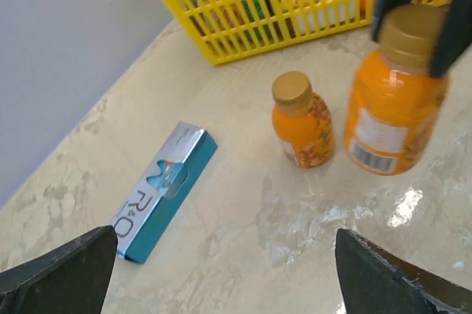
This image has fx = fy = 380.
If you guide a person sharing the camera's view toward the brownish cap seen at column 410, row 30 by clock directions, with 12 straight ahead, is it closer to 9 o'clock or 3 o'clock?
3 o'clock
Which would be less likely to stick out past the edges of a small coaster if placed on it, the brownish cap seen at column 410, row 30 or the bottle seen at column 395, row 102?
The brownish cap
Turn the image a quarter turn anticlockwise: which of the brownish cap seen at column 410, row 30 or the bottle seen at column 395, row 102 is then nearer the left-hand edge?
The brownish cap
